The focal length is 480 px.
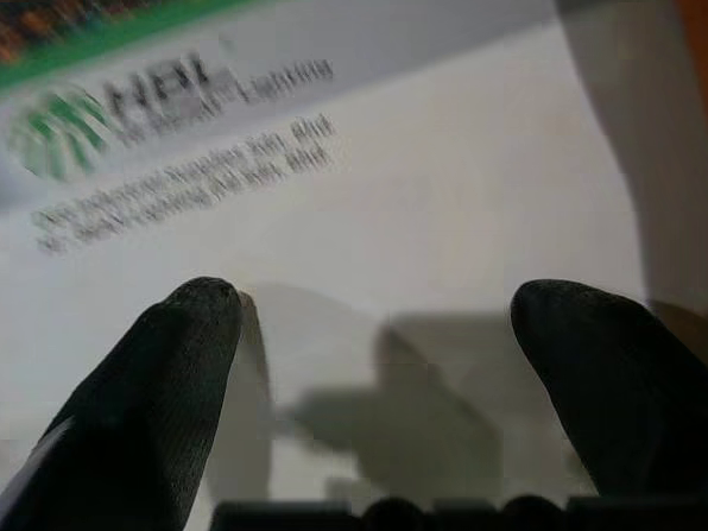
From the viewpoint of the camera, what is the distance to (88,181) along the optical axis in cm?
11.7

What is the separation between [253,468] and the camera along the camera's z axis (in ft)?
0.36

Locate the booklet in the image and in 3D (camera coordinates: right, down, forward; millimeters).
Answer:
(365, 220), at (3, -10, 112)

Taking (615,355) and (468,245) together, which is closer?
(615,355)

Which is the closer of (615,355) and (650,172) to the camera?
(615,355)

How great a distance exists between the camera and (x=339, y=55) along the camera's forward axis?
11.6cm

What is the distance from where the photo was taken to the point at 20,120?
11.9 cm

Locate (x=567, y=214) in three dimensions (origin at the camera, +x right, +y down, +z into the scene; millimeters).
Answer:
(48, -11, 107)

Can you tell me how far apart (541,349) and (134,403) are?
0.244ft

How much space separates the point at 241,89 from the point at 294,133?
0.056ft

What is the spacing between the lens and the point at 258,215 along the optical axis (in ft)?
0.38

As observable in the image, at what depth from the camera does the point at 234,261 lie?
114 mm

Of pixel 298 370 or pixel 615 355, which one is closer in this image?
pixel 615 355

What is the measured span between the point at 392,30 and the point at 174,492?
0.11m

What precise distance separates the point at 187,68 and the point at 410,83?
5.5cm

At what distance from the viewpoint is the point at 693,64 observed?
108 millimetres

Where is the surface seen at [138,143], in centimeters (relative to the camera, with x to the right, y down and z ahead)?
(-5.3, -3.0, 11.7)

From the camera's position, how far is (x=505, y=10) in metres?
0.12
